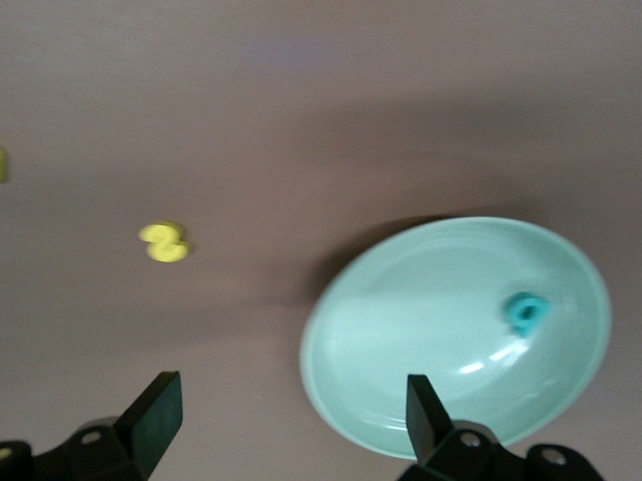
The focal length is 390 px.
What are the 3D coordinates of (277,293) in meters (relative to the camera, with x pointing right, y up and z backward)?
(-0.029, -0.036, -0.261)

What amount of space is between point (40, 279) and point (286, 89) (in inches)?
7.89

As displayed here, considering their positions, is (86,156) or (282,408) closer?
(86,156)

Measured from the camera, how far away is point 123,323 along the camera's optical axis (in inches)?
10.54

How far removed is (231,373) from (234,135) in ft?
0.570

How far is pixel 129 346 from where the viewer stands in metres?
0.276

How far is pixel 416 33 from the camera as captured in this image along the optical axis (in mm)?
199

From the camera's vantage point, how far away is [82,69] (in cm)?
20.2

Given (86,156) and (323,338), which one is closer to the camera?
(86,156)

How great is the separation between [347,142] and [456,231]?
8.5 centimetres

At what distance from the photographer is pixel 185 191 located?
0.230 meters

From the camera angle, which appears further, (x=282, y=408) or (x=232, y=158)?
(x=282, y=408)

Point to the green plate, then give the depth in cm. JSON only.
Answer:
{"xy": [401, 341], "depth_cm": 27.6}

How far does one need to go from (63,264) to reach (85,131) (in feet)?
0.295

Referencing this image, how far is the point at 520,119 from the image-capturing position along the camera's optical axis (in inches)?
8.59

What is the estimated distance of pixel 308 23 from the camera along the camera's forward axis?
0.643ft

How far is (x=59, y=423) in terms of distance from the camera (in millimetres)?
304

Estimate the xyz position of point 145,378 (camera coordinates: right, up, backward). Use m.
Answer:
(-0.131, -0.102, -0.288)
